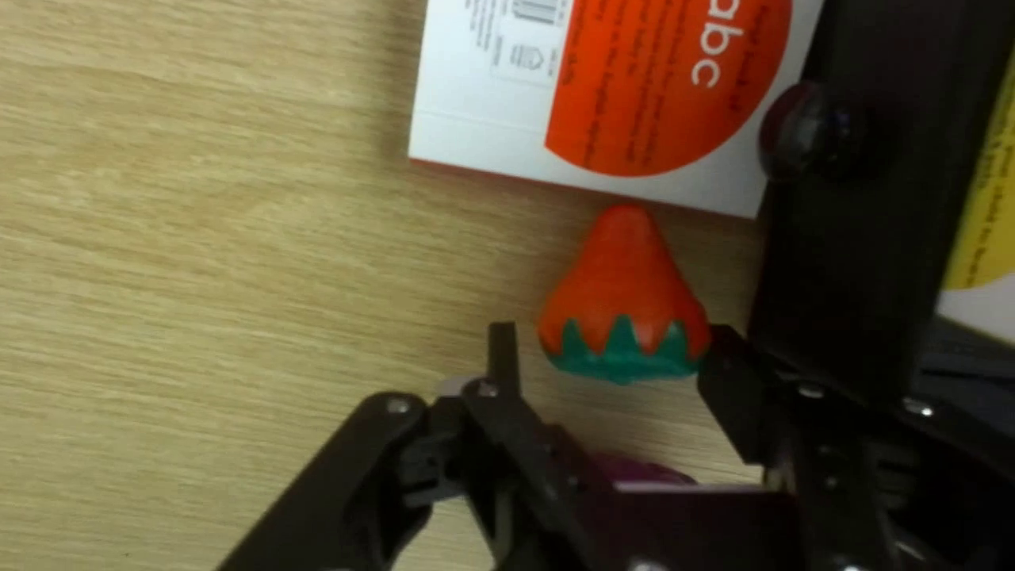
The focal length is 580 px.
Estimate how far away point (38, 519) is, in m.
0.183
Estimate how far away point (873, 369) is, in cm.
12.3
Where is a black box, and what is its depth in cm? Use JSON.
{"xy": [840, 239], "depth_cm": 13.7}
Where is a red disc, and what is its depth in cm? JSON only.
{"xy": [666, 88], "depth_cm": 15.4}
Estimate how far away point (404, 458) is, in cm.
10.9
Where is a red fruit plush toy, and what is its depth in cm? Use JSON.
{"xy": [626, 270], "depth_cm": 15.2}
